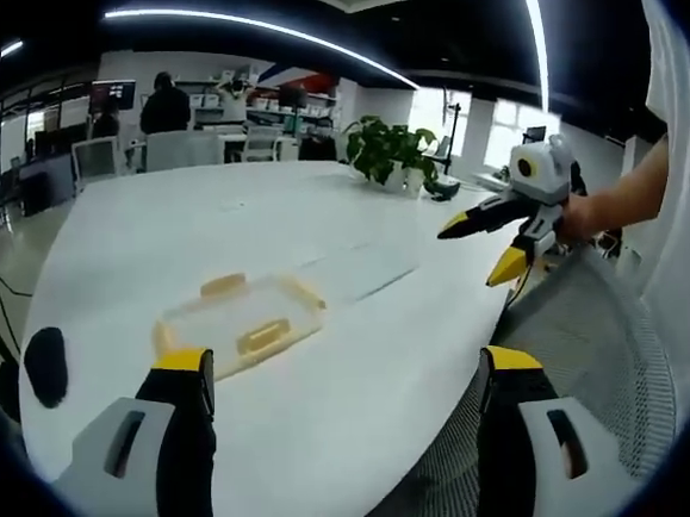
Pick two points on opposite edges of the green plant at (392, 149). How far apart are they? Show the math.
True span ≈ 27.0 cm
Edges: (346, 151), (418, 148)
Span in pixels = sqrt((418 - 346)^2 + (151 - 148)^2) = 72 px
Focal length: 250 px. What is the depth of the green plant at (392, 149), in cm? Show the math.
Depth = focal length * true span / span in pixels = 250 * 27.0 / 72 = 93.8 cm
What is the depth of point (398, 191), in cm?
97.2
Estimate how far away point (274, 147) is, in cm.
304.3
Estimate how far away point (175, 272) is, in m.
0.295
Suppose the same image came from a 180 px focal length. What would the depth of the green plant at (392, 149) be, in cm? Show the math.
Depth = focal length * true span / span in pixels = 180 * 27.0 / 72 = 67.5 cm
